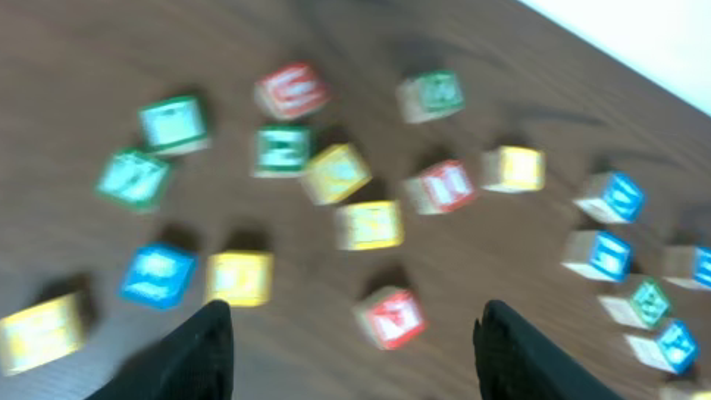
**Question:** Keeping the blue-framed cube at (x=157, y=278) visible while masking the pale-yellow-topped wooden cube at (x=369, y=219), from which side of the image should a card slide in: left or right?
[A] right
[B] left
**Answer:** A

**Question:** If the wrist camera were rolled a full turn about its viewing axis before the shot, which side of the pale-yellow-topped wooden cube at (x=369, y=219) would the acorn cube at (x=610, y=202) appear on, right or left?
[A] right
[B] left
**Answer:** A

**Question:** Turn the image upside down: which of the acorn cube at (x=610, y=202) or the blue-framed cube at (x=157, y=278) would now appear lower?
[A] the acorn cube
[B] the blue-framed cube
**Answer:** A

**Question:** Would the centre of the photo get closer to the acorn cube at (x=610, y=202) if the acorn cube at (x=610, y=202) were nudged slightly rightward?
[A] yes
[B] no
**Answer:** B

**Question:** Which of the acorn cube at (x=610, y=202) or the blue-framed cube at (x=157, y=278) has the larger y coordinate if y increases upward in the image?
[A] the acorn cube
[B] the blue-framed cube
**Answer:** A

